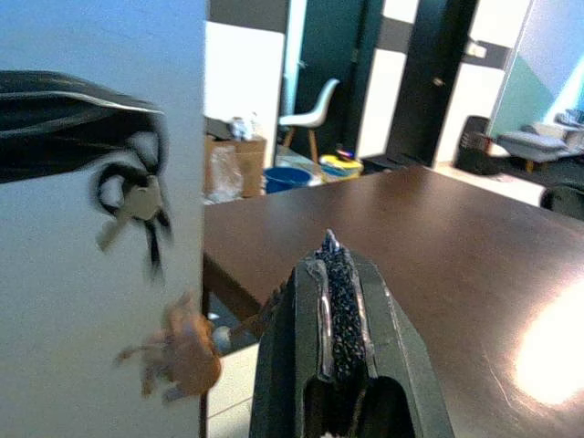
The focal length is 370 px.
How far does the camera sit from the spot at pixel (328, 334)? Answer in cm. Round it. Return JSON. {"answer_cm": 7}
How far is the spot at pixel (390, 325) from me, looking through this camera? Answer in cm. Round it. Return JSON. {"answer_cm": 8}
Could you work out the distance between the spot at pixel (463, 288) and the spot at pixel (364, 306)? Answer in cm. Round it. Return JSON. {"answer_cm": 37}
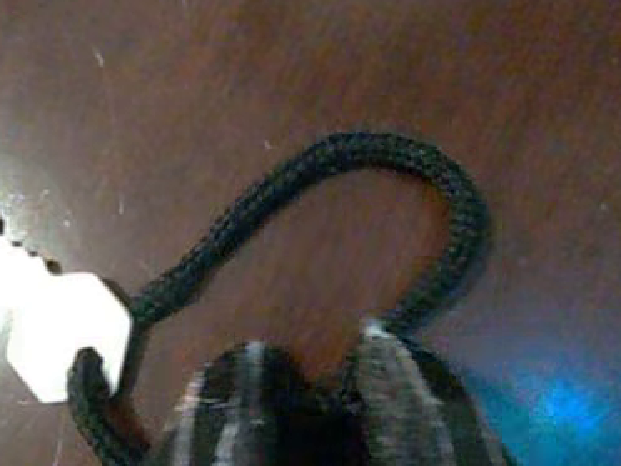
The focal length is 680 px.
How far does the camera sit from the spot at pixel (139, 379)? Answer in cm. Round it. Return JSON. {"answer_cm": 12}
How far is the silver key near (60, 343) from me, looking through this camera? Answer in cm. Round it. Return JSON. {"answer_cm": 12}
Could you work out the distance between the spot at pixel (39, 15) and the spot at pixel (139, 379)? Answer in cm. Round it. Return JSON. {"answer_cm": 7}
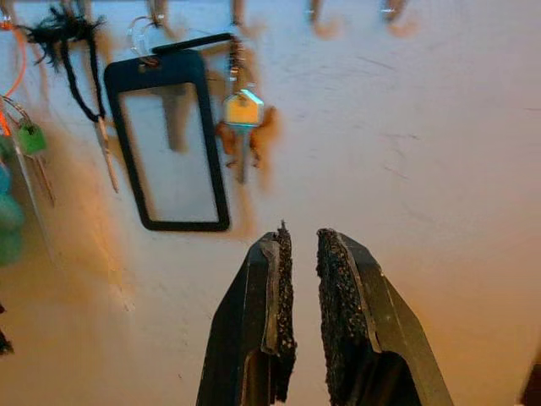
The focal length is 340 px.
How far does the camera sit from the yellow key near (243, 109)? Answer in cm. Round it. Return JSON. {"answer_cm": 18}
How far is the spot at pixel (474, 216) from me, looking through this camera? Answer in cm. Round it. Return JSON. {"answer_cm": 19}
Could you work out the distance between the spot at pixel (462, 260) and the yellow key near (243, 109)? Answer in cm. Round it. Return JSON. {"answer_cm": 16}
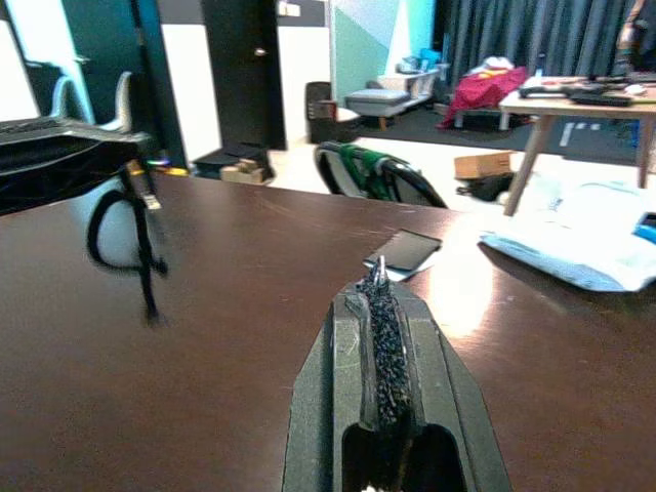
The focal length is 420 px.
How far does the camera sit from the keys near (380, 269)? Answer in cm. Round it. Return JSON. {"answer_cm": 11}
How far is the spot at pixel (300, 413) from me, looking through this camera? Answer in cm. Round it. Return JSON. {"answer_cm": 7}
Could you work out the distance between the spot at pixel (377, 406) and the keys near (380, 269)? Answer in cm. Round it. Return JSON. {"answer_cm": 4}
